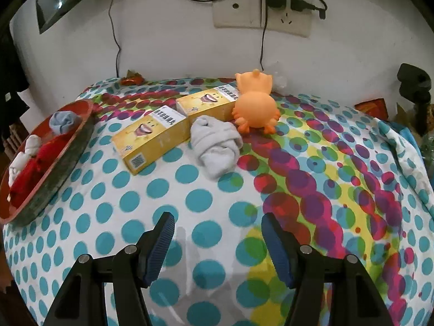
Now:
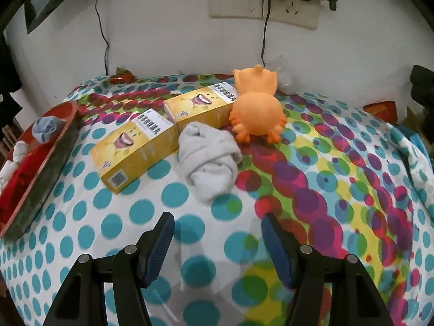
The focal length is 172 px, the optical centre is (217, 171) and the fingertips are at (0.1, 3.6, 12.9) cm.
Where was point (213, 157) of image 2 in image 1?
[220, 141]
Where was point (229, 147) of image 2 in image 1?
[233, 134]
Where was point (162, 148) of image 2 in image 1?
[176, 137]
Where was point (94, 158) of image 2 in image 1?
[116, 143]
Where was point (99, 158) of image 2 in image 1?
[121, 143]
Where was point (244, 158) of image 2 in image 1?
[244, 145]
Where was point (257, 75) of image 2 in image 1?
[255, 77]
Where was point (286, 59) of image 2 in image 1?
[282, 65]
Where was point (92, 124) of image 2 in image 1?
[107, 120]
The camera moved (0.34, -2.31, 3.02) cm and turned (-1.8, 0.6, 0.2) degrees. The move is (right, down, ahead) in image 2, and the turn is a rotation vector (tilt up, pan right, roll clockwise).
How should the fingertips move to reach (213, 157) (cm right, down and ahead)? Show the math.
In image 1: (220, 141)
Lens distortion: small
With the camera's turn undone = (220, 141) rotated by (1.8, -0.6, -0.2) degrees = (218, 135)
Shift in y = 135 − 157 = -22 px
Pixels from centre = 135 − 171 = -36 px
Depth = (focal length × move down − pixels from centre × move ahead) / shift = (172 × (-2.31) − (-36) × 3.02) / (-22) = (-397.32 − (-108.72)) / (-22) = -288.6 / (-22) = 13.1 cm
Right of the camera = (x − centre x) × depth / focal length = (213 − 217) × 13.1 / 172 = -0.3 cm
Down from the camera = (y − centre y) × depth / focal length = (157 − 171) × 13.1 / 172 = -1.1 cm
Offset = (right, down, depth) − fingertips = (-0.3, -1.1, 13.1) − (0.1, 3.6, 12.9) = (-0.4, -4.7, 0.2) cm
Between the fingers? no
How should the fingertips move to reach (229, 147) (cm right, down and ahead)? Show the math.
In image 1: (233, 134)
Lens distortion: small
With the camera's turn undone = (233, 134) rotated by (1.8, -0.6, -0.2) degrees = (231, 128)
Shift in y = 128 − 147 = -19 px
Pixels from centre = 128 − 171 = -43 px
Depth = (focal length × move down − pixels from centre × move ahead) / shift = (172 × (-2.31) − (-43) × 3.02) / (-19) = (-397.32 − (-129.86)) / (-19) = -267.46 / (-19) = 14.1 cm
Right of the camera = (x − centre x) × depth / focal length = (229 − 217) × 14.1 / 172 = 1.0 cm
Down from the camera = (y − centre y) × depth / focal length = (147 − 171) × 14.1 / 172 = -2.0 cm
Offset = (right, down, depth) − fingertips = (1.0, -2.0, 14.1) − (0.1, 3.6, 12.9) = (0.9, -5.6, 1.2) cm
Between the fingers? no
